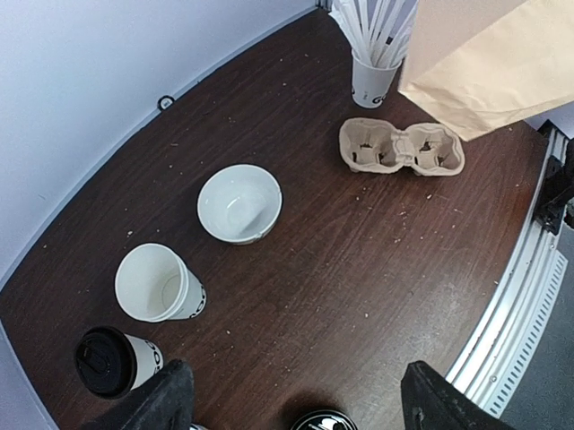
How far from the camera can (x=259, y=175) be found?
0.426 meters

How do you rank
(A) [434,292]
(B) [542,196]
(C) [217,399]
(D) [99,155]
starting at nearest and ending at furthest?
1. (C) [217,399]
2. (A) [434,292]
3. (B) [542,196]
4. (D) [99,155]

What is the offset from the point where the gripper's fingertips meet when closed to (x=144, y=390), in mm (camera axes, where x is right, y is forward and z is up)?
(-43, -24, 6)

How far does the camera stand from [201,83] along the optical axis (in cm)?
58.8

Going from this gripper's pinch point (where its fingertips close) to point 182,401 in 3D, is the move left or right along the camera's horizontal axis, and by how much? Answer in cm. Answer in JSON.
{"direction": "left", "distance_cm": 4.0}

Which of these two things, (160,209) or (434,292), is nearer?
(434,292)

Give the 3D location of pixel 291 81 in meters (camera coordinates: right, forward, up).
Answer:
(-0.007, 0.579, 0.296)

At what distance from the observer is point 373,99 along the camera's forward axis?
20.54 inches

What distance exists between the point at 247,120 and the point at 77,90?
32.9 cm

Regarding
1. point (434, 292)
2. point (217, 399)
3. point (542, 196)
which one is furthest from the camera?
point (542, 196)

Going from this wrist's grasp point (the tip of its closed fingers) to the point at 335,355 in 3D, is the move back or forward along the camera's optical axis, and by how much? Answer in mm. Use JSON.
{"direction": "forward", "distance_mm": 292}

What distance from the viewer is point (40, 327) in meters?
0.395

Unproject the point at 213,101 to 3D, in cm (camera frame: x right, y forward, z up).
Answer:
(-16.5, 56.3, 24.8)

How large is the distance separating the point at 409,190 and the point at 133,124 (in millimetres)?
562

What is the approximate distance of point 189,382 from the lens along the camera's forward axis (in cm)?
9.6

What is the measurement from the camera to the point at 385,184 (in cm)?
48.2

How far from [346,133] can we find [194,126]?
28.9 centimetres

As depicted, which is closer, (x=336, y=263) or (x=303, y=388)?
(x=303, y=388)

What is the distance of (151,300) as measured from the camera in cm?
35.0

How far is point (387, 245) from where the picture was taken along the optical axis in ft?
1.452

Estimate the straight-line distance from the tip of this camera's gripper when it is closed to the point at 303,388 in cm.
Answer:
32.4

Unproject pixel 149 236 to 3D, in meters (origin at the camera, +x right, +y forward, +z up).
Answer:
(-0.239, 0.457, -0.020)

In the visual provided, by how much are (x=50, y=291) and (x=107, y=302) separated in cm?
14.4

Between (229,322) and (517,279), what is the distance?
470 millimetres

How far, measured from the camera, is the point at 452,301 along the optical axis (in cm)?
40.5

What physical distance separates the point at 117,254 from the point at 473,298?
581 millimetres

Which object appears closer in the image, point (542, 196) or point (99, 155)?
point (542, 196)
